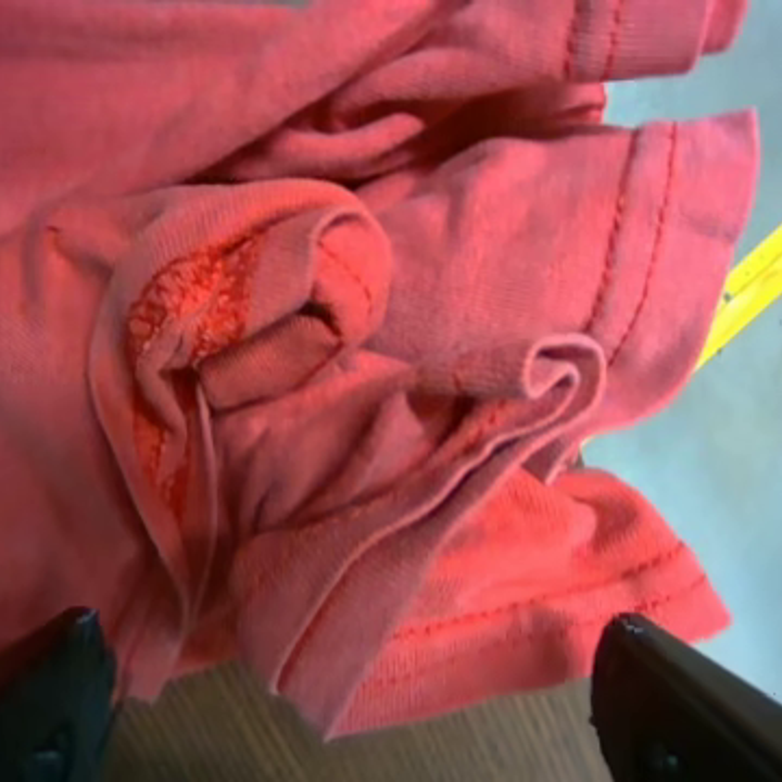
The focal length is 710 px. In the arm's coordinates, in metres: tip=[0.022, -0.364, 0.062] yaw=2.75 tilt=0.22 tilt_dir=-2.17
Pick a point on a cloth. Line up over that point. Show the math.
Cloth: pixel (174, 294)
Spot straight below the gripper: (348, 647)
Offset right in the image ≈ -0.023 m
Offset up in the image ≈ 0.046 m
Image right, in the arm's axes = (cos(yaw), sin(yaw)) = (cos(2.75), sin(2.75)) = (-0.924, 0.382)
Image up, in the arm's axes = (-sin(yaw), cos(yaw)) = (-0.382, -0.924)
Move = offset right × image right + offset up × image up = -0.023 × (-0.924, 0.382) + 0.046 × (-0.382, -0.924) = (0.004, -0.051) m
Target = tip + move = (0.022, -0.364) + (0.004, -0.051) = (0.026, -0.415) m
Length of the move = √(0.004² + (-0.051)²) = 0.051 m
Lined up before the move (within 0.02 m)? 0.051 ≥ 0.02, so no
